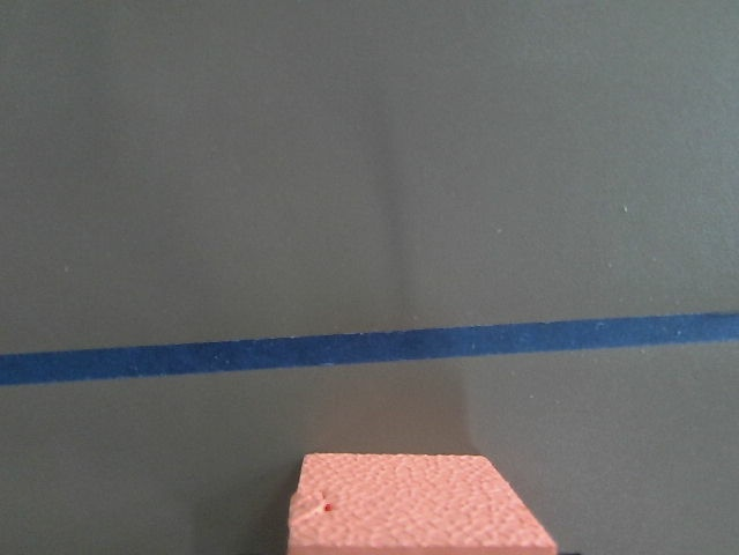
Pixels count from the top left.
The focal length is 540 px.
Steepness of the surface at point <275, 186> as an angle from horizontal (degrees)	0
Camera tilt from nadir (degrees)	3
